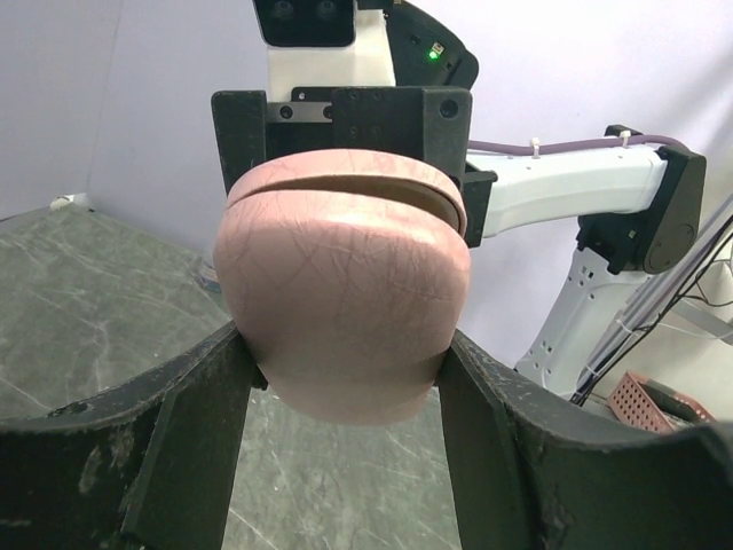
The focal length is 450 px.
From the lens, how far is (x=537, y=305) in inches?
34.14

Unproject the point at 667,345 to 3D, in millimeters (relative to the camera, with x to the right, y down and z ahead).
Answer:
(632, 142, 930)

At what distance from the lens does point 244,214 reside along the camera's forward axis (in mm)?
94

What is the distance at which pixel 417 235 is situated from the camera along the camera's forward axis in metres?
0.091

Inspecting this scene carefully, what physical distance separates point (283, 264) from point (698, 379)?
116.1 cm

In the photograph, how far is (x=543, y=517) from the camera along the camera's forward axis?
0.064 m

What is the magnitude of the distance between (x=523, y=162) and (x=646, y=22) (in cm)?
47.3

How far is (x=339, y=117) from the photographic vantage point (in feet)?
0.661

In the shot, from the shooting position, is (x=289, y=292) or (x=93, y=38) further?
(x=93, y=38)

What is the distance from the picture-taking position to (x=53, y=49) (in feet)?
1.927

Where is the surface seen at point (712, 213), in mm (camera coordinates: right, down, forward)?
(589, -108, 751)

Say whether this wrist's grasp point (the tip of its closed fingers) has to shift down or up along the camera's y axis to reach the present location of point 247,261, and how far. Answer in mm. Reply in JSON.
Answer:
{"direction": "up", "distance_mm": 22}

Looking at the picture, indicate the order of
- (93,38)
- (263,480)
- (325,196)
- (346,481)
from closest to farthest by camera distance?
1. (325,196)
2. (263,480)
3. (346,481)
4. (93,38)

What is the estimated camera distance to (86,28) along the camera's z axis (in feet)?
2.045

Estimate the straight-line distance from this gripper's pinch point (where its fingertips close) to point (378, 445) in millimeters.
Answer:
466

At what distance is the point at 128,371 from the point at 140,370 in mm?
12

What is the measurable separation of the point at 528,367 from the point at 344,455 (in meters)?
0.250

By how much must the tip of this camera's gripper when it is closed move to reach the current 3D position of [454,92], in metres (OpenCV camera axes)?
(0.036, -0.097, 0.040)

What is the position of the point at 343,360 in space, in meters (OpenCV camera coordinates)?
(-0.005, 0.020, 0.109)

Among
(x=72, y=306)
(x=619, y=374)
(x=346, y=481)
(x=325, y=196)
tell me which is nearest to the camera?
(x=325, y=196)

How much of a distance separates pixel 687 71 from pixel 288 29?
0.721 metres

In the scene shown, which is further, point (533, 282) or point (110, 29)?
point (533, 282)

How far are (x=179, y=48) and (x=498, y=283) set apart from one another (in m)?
0.673

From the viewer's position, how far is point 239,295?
0.102 meters

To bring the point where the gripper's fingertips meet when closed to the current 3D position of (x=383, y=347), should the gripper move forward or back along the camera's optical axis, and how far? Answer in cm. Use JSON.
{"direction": "back", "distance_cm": 4.3}

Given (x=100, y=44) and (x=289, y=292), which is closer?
(x=289, y=292)

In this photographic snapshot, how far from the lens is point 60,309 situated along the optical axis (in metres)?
0.535
